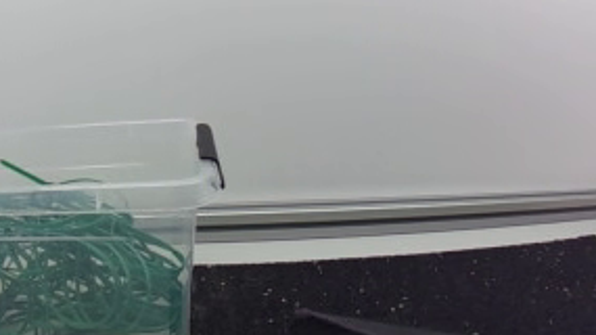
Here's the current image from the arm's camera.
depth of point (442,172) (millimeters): 689
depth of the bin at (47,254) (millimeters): 269
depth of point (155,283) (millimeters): 294
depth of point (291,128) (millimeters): 619
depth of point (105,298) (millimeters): 291
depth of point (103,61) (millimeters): 540
